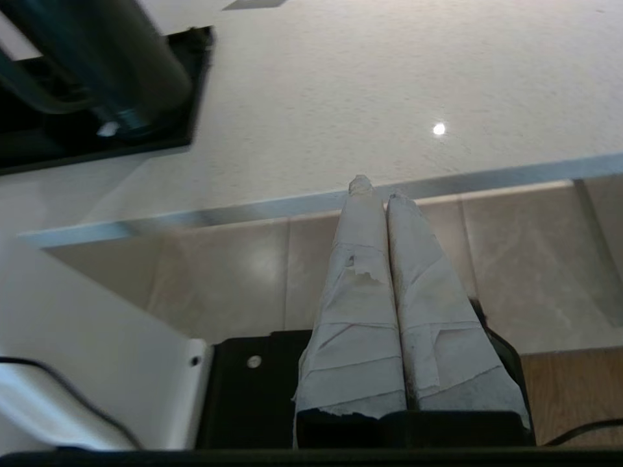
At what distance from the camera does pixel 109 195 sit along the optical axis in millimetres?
571

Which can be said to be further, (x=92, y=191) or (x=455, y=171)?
(x=92, y=191)

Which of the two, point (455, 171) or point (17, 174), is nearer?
point (455, 171)

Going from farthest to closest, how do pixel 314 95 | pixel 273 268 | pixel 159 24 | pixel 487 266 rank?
pixel 273 268 → pixel 487 266 → pixel 159 24 → pixel 314 95

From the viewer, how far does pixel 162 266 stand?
1676mm

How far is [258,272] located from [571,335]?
102.9 centimetres

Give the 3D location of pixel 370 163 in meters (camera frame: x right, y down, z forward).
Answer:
(0.069, -0.080, 0.474)

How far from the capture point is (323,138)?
0.513 metres

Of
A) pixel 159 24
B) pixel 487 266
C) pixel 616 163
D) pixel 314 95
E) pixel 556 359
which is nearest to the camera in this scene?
pixel 616 163

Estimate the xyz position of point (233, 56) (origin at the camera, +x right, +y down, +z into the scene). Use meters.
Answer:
(-0.116, -0.272, 0.651)

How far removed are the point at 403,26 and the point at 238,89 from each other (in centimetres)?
25.0

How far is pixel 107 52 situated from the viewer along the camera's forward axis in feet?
1.628

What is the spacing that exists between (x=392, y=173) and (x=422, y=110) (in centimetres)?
9.8

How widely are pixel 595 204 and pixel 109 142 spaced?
116.5cm

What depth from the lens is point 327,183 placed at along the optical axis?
18.82 inches

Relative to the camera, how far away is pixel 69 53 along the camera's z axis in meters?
0.483

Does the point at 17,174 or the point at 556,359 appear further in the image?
the point at 556,359

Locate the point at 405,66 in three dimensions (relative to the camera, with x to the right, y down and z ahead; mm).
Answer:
(125, -219, 537)

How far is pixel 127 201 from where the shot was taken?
558 mm

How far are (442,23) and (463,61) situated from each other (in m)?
0.084

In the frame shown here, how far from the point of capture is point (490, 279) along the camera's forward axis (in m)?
1.223

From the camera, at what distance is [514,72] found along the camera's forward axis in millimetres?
482

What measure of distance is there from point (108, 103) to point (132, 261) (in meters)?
1.107
